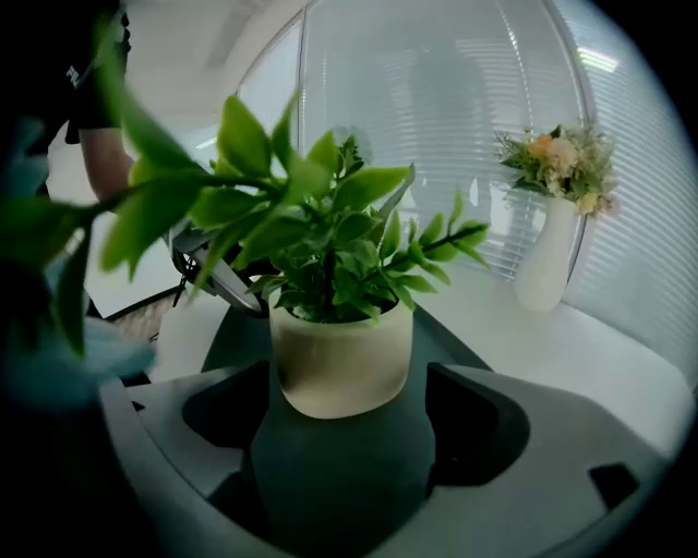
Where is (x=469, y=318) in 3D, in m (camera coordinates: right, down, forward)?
(0.191, 0.054, 0.213)

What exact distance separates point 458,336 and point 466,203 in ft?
1.332

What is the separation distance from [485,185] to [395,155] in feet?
0.968

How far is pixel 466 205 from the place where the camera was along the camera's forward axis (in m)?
0.378

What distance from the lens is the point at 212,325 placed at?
0.224 meters

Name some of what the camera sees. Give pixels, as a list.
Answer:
- cream pot [341,361]

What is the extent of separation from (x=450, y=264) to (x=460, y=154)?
0.329 meters

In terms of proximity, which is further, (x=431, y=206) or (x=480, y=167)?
(x=431, y=206)

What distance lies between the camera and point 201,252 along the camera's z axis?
0.121 m

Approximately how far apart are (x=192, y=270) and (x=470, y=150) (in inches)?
24.89

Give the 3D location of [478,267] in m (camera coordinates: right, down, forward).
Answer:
(0.404, -0.048, 0.416)

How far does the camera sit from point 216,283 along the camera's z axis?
123 mm

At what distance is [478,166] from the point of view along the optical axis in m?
0.313

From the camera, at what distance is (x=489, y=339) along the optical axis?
0.553 ft

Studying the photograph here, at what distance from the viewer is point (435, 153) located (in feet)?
1.213

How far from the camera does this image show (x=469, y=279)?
0.354 meters
